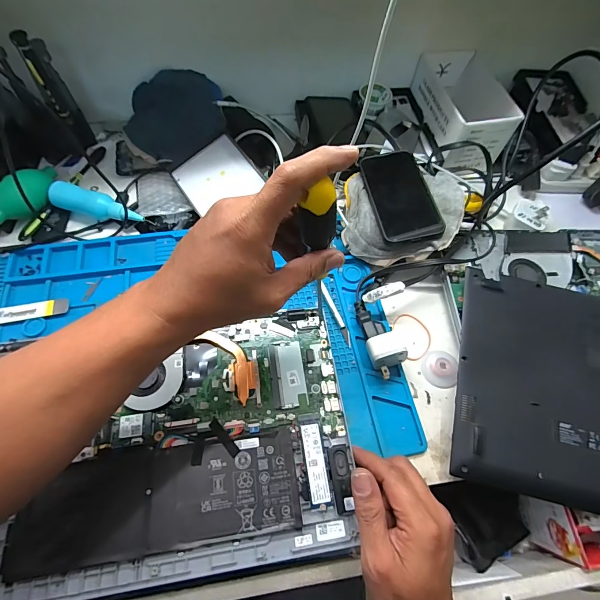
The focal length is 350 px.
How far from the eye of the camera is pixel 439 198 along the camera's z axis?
0.44 meters

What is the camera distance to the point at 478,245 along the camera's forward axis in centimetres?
46.7

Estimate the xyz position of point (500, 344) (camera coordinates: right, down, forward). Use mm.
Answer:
(220, 49, 381)

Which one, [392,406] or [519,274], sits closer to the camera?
[392,406]

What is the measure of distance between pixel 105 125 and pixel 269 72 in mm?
280

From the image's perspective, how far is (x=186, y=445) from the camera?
0.34m

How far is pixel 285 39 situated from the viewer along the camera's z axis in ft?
1.77

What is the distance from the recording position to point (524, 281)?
0.42 m

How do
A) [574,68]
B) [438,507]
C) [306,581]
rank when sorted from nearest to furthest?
[438,507]
[306,581]
[574,68]

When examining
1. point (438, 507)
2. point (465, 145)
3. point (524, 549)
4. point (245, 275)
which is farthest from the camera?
point (465, 145)

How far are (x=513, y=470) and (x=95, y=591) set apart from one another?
0.39 meters

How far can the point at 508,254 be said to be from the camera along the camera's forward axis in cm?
46.0

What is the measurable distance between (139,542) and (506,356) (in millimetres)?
399

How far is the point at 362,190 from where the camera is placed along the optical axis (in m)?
0.47

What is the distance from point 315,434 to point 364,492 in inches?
2.87

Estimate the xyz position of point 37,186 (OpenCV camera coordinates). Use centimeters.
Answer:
(-33.5, -14.4, 44.3)

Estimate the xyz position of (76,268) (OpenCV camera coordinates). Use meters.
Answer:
(-0.279, -0.039, 0.434)

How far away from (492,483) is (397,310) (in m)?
0.20

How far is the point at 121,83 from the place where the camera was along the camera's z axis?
538 mm

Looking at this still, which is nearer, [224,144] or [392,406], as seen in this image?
[392,406]

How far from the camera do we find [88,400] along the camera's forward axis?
0.773 feet

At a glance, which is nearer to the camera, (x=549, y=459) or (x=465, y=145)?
(x=549, y=459)

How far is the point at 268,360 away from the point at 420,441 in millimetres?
181
